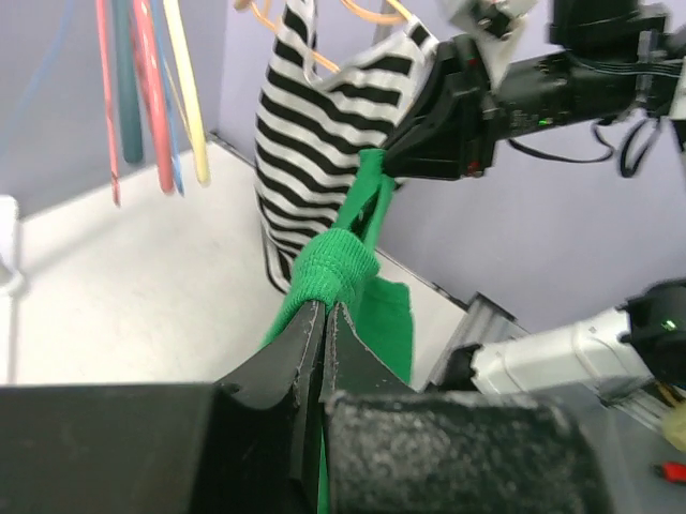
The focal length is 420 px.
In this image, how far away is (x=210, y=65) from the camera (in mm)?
890

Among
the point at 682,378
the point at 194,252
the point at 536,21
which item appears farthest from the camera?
the point at 194,252

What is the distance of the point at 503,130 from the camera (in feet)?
1.059

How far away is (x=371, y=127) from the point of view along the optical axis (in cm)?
54.5

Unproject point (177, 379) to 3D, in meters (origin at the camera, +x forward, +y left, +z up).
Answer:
(0.596, 0.232, -0.168)

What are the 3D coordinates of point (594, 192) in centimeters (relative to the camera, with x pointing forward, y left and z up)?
(66.3, -40.3, 11.0)

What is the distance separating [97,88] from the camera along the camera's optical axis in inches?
28.21

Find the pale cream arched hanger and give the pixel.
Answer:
(184, 90)

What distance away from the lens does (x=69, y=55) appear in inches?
25.47

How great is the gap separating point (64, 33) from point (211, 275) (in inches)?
16.77

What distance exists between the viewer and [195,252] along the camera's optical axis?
76.0cm

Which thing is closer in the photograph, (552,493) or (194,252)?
(552,493)

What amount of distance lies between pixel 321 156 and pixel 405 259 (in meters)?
0.395

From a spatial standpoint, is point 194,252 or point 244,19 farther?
point 244,19

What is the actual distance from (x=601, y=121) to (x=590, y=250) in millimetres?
453

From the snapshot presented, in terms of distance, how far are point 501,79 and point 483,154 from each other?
61 mm

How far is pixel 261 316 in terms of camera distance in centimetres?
70.8

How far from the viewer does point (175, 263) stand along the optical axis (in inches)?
28.77
